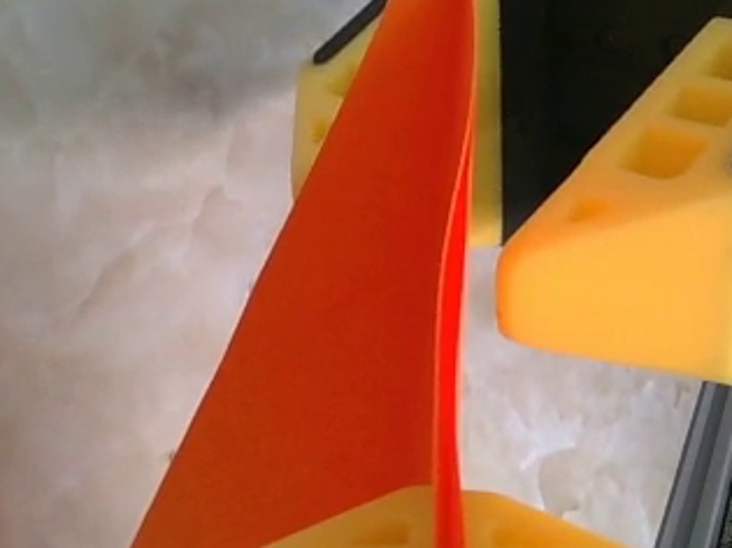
Measured from the camera, the spot at column 621, row 296 is 5 in away.
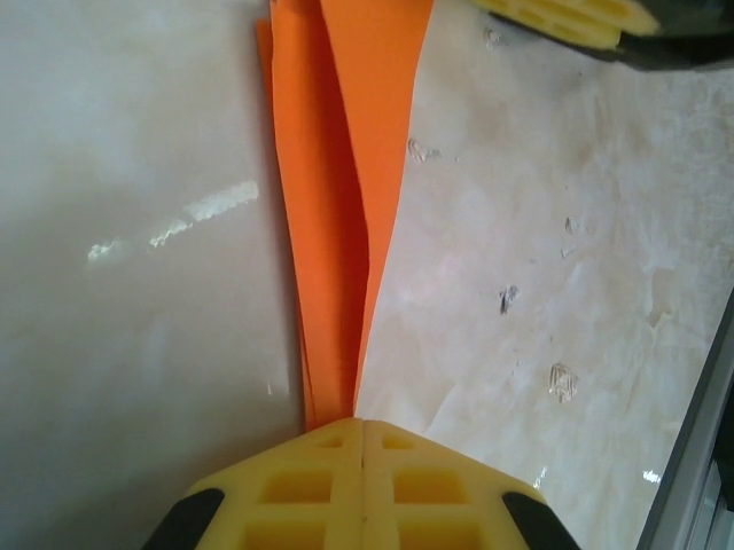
Measured from the camera, the spot at column 567, row 316 is 6 in away.
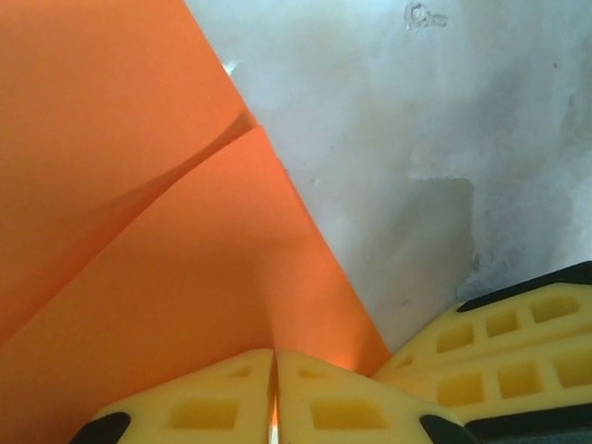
Measured from the camera, the spot at column 355, row 397 is 3 in away.
